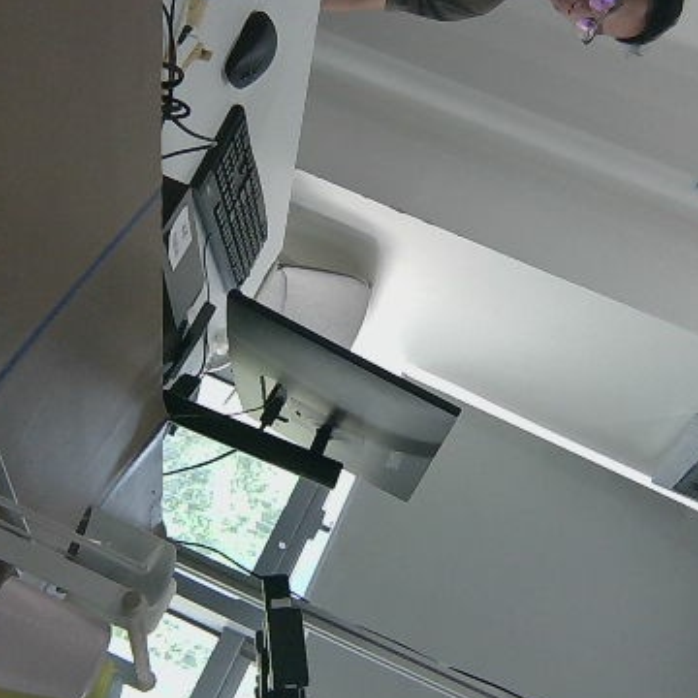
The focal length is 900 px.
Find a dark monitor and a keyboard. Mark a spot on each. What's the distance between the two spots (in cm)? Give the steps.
Dark monitor: at (330, 398), depth ≈ 120.1 cm
Keyboard: at (225, 185), depth ≈ 131.3 cm
Gap across the image ≈ 33.9 cm
Depth gap = 131.3 - 120.1 = 11.2 cm
Straight-line distance = √(gap across the image² + depth gap²) = √(33.9² + 11.2²) = 35.7 cm
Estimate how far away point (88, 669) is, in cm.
63.4
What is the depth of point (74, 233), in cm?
71.2
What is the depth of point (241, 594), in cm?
139.7
